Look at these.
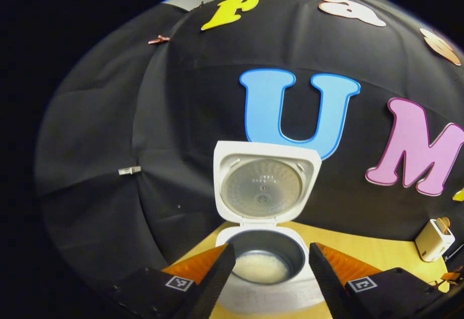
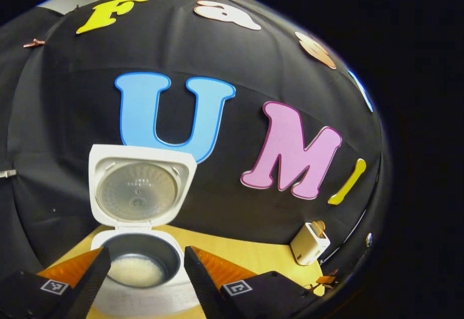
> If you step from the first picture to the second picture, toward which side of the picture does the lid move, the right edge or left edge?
left edge
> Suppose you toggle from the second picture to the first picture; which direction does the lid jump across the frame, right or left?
right
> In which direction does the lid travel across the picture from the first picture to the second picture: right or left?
left
